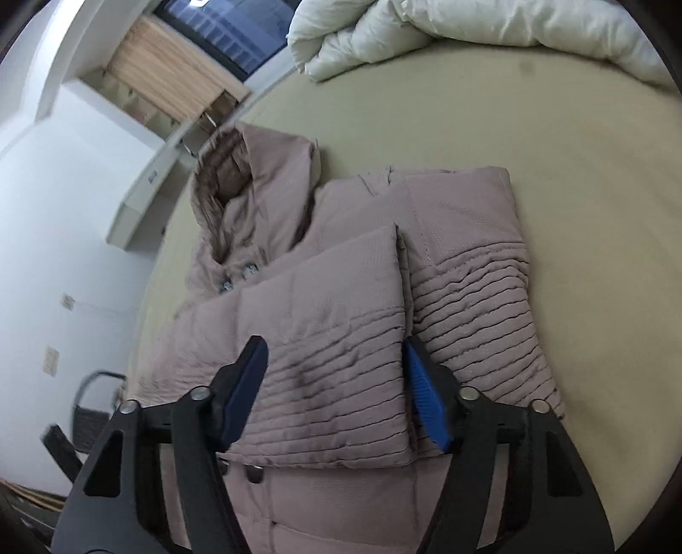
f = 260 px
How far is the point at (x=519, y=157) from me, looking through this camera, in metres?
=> About 0.198 metres.
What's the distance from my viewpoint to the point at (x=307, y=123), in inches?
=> Around 21.8 inches.
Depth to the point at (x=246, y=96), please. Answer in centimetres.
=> Maybe 221.7 centimetres.
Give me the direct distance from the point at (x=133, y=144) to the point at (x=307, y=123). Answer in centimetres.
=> About 234.5 centimetres apart.
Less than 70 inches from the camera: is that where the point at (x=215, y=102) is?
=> No.
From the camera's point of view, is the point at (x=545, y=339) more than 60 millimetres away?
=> Yes.
